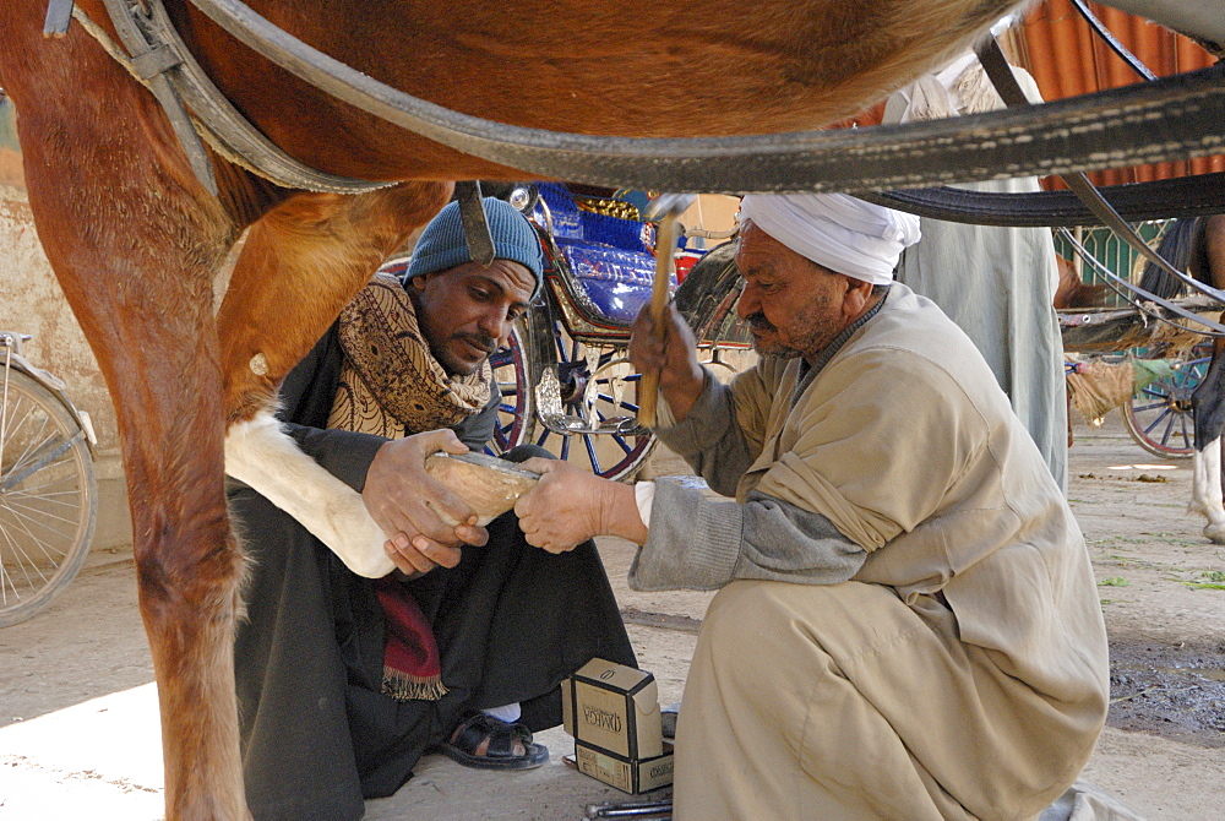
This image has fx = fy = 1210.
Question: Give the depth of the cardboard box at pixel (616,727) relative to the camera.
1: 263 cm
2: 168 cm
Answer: 2: 168 cm

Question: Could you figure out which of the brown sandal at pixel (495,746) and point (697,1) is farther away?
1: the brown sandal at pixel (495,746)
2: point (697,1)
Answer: 1: the brown sandal at pixel (495,746)

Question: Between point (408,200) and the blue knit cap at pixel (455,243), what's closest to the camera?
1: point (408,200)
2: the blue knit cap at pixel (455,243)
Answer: 1: point (408,200)

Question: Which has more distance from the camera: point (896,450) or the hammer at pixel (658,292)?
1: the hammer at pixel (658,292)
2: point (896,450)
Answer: 1: the hammer at pixel (658,292)

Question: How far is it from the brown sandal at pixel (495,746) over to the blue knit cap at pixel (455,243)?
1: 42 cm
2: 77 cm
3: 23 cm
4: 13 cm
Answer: 2: 77 cm

